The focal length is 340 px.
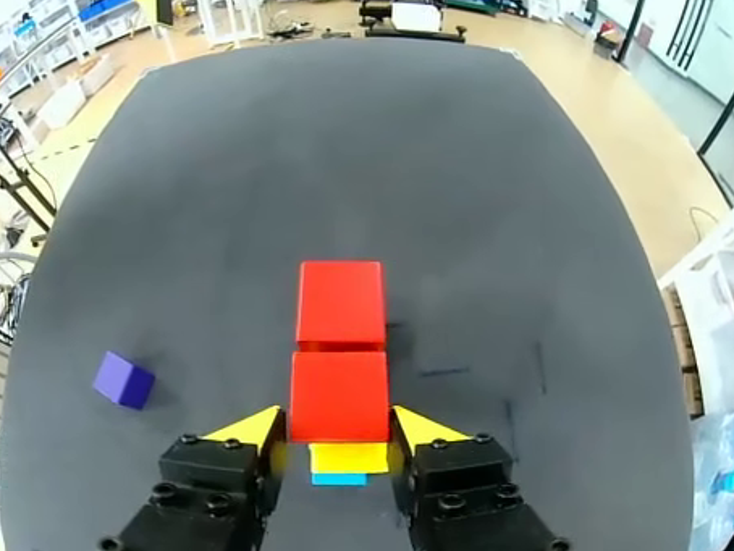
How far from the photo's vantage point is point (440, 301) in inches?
9.76

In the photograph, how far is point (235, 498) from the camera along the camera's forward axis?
62 mm

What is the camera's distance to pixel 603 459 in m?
0.187

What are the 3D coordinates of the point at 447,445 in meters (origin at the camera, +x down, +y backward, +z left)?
(0.044, -0.081, -0.022)

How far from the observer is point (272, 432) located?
9.0 cm

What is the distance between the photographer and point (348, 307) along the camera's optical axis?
0.375 ft

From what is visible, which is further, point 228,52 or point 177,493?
point 228,52

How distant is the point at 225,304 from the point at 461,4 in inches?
159.39

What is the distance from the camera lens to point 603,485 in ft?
0.579

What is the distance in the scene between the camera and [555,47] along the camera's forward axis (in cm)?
248.9

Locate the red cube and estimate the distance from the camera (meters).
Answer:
(340, 393), 0.095 meters

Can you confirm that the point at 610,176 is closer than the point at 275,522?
No

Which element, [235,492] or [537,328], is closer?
[235,492]

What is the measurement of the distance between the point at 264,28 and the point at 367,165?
2.782 meters

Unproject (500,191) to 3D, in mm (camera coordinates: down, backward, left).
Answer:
(-82, -306, -129)

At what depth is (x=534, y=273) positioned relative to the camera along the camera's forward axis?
26.3 centimetres

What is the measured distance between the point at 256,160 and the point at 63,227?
24.7cm

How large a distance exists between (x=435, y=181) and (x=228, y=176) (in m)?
0.198
